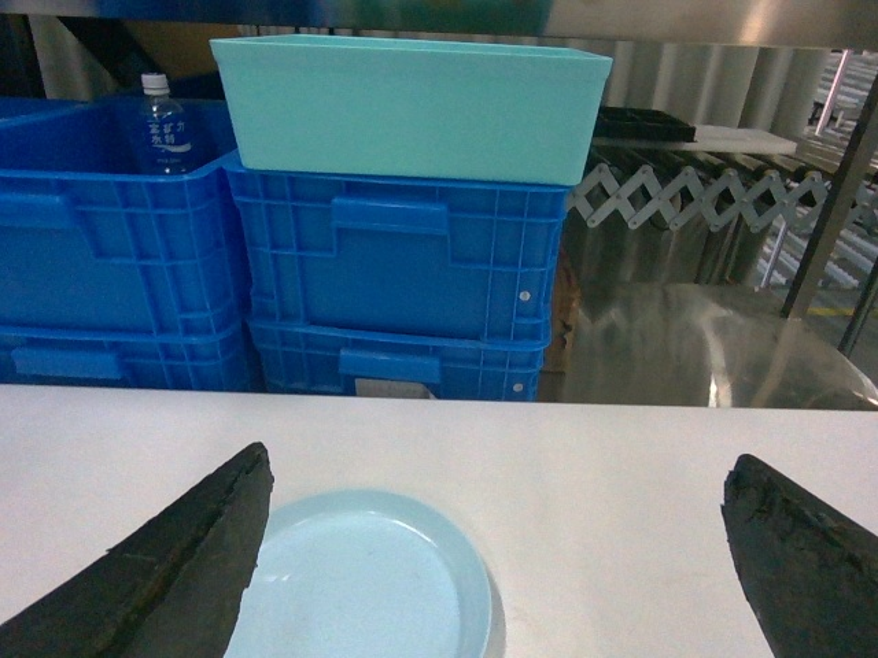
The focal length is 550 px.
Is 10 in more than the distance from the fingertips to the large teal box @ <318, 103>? no
